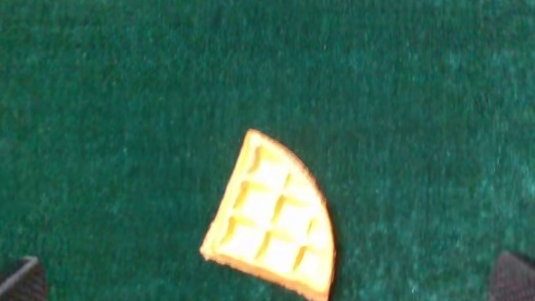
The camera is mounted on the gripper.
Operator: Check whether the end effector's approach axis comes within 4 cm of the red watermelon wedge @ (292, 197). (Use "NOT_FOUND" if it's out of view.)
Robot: NOT_FOUND
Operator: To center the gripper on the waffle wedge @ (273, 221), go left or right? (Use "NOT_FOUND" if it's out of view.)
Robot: right
